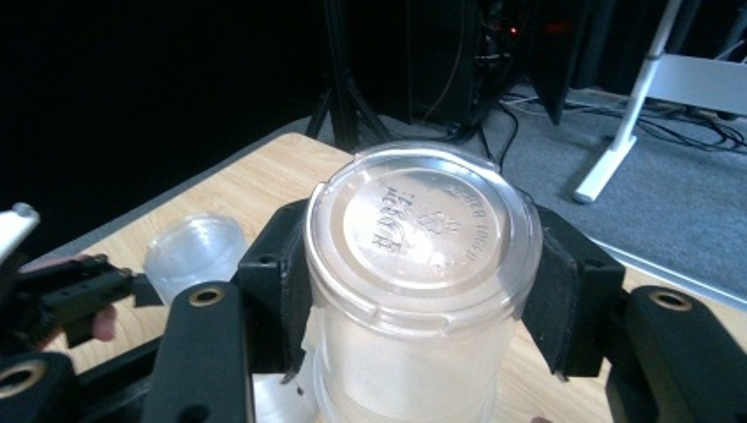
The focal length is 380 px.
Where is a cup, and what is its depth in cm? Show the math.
Location: (423, 233)
Edge pixels: (312, 282), (531, 282)
Size in pixels = 531 - 312 = 219 px
True size: about 4.6 cm
Depth = focal length * true size / size in pixels = 380 * 4.6 / 219 = 8.0 cm
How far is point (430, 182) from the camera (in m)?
0.095
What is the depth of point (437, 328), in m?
0.075
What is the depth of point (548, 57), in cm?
157.5
